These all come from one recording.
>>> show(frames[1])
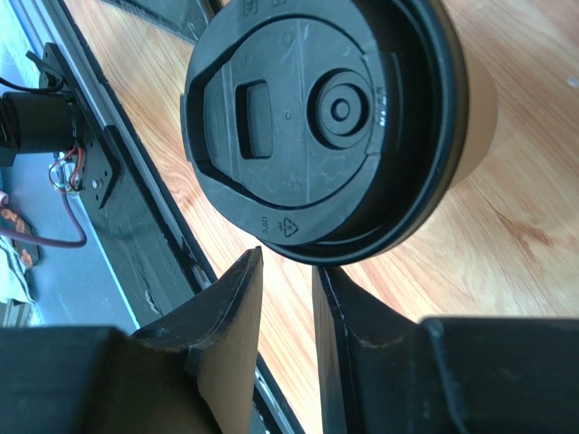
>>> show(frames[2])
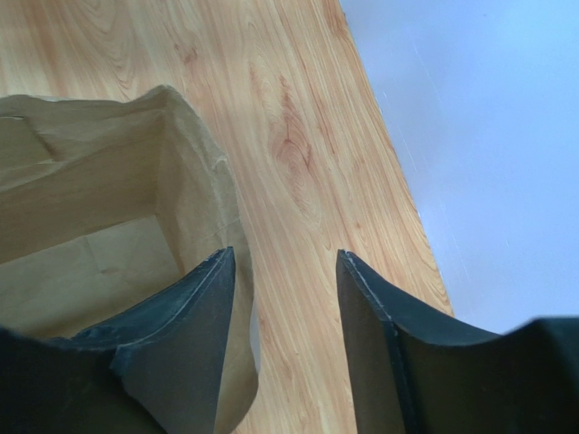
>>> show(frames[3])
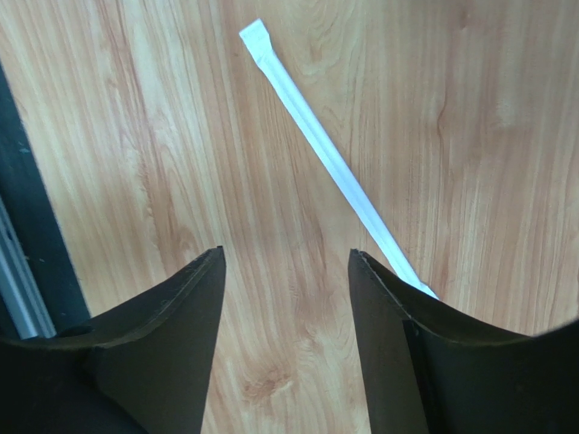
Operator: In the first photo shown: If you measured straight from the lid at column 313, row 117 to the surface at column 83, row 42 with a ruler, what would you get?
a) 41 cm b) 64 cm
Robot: a
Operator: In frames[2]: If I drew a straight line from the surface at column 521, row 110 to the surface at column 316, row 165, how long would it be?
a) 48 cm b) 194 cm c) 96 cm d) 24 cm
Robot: d
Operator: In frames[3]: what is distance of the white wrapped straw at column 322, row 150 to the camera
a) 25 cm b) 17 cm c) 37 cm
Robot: a
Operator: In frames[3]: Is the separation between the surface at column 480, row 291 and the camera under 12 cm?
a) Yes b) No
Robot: b
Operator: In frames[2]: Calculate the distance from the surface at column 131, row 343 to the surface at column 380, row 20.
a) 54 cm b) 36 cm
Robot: a
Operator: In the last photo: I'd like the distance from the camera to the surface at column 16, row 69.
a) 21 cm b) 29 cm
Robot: a
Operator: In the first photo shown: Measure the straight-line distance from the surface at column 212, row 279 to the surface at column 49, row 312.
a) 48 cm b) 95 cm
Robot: a
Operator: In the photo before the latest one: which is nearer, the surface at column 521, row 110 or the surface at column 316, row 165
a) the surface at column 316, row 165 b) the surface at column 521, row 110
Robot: b
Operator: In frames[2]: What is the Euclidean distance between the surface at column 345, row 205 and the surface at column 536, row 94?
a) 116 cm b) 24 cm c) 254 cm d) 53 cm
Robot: b
